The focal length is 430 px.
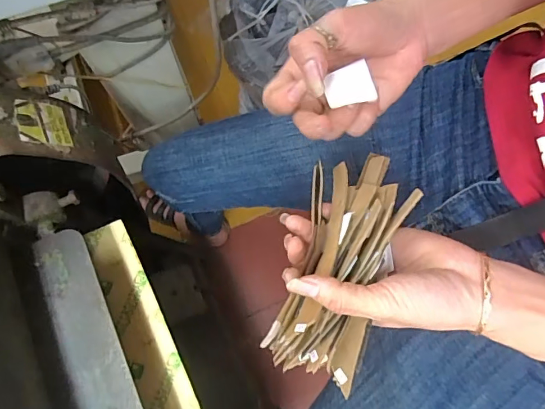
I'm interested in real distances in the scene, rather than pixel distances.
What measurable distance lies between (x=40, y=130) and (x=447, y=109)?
15.25 inches

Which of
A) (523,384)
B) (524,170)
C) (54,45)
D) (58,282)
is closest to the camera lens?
(524,170)

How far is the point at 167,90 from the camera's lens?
71.1 cm

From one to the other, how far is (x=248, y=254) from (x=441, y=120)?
0.67 metres

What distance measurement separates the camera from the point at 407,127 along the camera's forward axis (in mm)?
443

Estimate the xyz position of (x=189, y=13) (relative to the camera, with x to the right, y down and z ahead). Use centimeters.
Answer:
(-18.1, -41.7, 92.9)

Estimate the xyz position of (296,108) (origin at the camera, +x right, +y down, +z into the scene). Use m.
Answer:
(0.016, -0.066, 0.292)

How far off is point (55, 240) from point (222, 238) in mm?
536

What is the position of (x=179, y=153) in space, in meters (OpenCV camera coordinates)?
(-0.118, -0.065, 0.548)

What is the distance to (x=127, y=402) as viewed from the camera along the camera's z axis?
0.39m

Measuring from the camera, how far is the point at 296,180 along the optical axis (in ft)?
1.62

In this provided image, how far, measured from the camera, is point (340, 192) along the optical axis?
323 millimetres

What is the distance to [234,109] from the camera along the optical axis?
3.823ft

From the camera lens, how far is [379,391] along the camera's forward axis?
428 millimetres

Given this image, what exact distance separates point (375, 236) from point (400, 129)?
8.12 inches

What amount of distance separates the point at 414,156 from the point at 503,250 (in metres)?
0.12

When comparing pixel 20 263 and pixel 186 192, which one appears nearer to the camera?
pixel 20 263

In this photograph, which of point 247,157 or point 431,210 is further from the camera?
point 247,157

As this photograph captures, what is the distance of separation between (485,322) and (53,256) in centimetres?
38.0

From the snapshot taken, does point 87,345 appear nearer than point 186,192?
Yes

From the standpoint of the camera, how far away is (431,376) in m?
0.40

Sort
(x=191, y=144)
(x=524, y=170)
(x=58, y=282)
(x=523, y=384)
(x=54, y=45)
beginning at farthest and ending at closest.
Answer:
(x=191, y=144) > (x=54, y=45) > (x=58, y=282) > (x=523, y=384) > (x=524, y=170)

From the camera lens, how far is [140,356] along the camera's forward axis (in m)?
0.48
